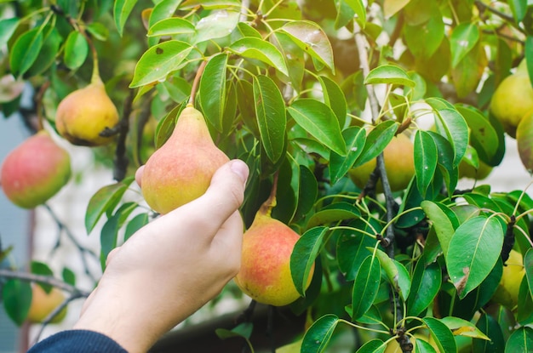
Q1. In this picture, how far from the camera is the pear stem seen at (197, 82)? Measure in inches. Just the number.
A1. 33.0

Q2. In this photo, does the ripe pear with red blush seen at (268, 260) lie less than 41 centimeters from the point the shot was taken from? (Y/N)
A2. N

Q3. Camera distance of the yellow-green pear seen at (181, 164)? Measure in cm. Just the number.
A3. 78.4

